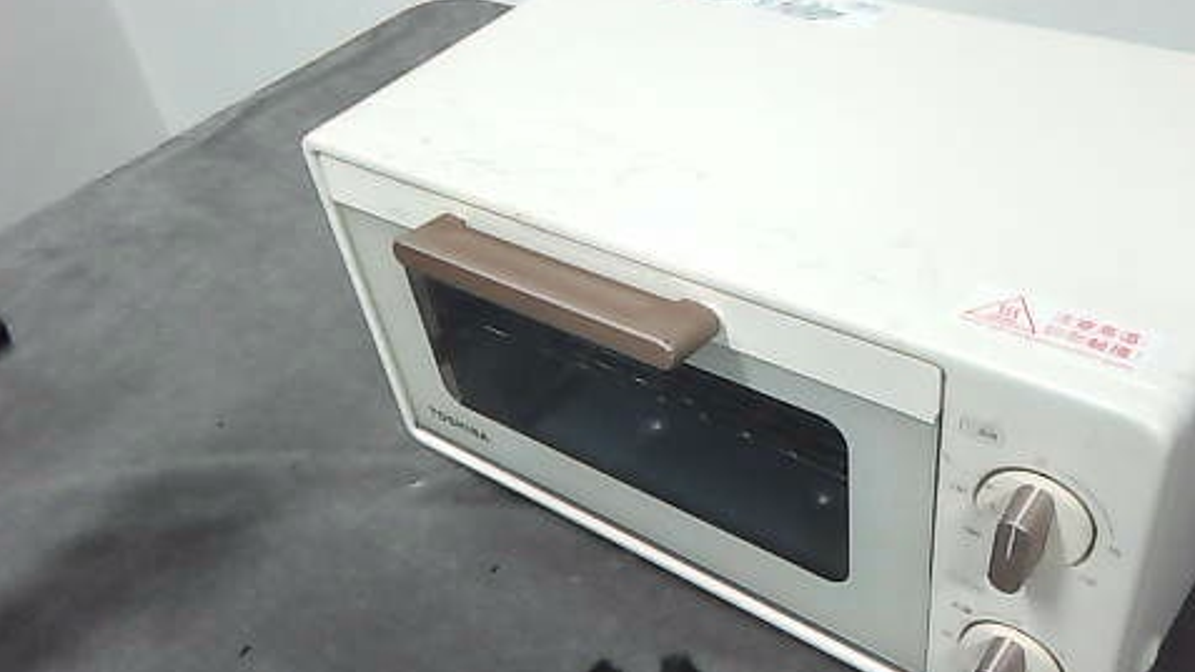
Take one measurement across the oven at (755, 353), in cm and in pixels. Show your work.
Actual size ≈ 26.6 cm
Edges: (651, 559), (930, 13)
Apparent size = √((930 − 651)² + (559 − 13)²) = 613 px
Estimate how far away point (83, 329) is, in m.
0.754
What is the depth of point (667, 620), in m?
0.520
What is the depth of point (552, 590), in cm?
54.3
